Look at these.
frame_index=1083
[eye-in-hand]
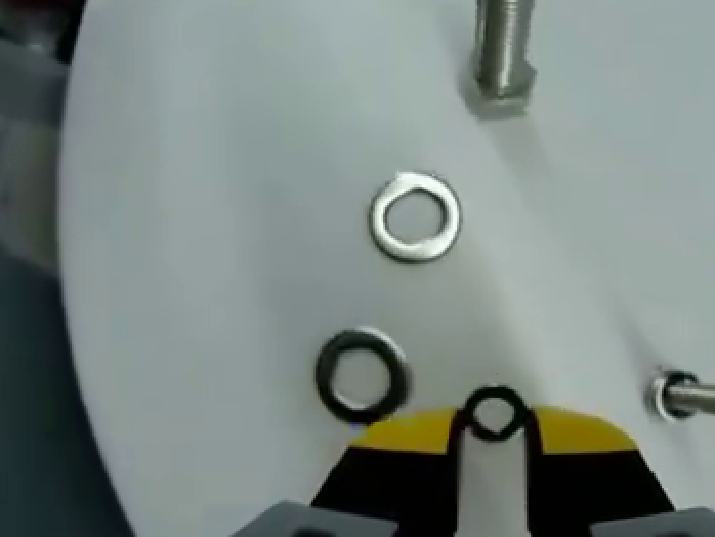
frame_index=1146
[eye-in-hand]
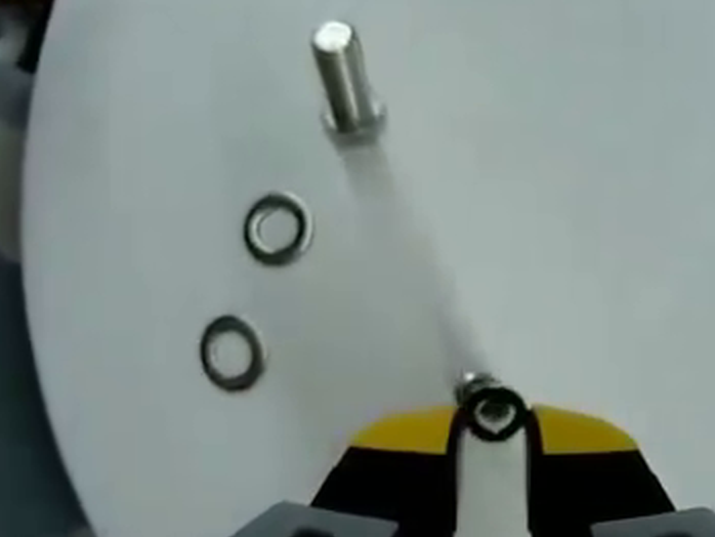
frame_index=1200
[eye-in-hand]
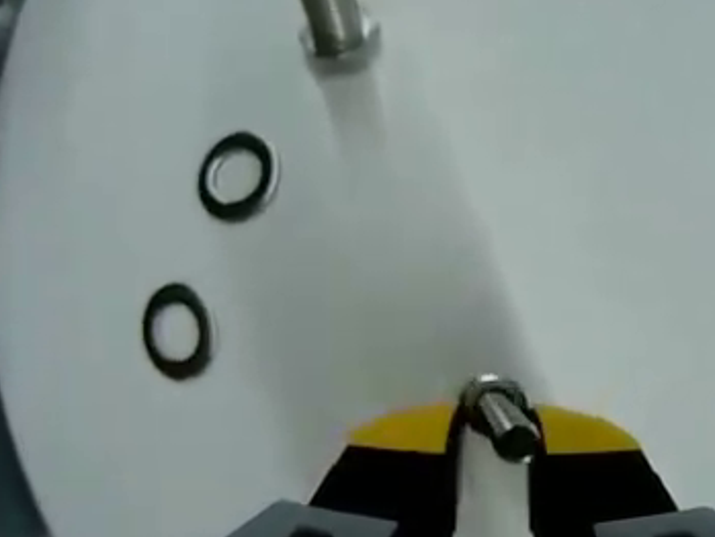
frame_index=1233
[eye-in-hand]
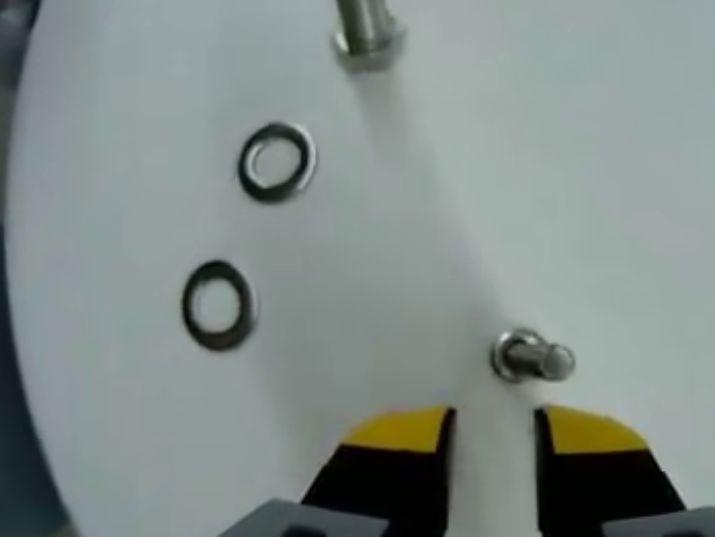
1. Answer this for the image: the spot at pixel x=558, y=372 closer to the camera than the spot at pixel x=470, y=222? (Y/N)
Y.
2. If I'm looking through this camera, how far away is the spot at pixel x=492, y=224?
Approx. 6.1 in.
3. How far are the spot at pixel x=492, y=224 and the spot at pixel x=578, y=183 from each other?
Approx. 1.6 in.
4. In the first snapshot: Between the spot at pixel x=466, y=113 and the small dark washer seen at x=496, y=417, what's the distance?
Approx. 4.7 in.
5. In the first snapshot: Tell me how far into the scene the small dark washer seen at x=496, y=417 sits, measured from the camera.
Approx. 5.5 in.
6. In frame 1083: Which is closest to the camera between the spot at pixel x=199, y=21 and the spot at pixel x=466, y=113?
The spot at pixel x=466, y=113.
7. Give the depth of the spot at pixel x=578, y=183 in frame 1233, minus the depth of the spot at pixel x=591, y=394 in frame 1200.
1.0 in.
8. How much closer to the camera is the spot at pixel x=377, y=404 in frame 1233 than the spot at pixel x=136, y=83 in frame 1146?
3.6 in.
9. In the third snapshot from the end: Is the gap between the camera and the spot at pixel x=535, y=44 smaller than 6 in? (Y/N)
N.
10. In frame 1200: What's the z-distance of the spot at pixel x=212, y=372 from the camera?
Approx. 6.0 in.
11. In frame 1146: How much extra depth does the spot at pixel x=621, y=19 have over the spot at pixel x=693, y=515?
Approx. 6.1 in.
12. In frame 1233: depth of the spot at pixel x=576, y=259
Approx. 5.8 in.
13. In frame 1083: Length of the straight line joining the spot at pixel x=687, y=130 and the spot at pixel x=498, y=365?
Approx. 5.1 in.
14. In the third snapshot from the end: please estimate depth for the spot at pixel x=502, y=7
Approx. 8.5 in.
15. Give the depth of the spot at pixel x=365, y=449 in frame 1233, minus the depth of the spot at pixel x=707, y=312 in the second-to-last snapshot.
-1.3 in.
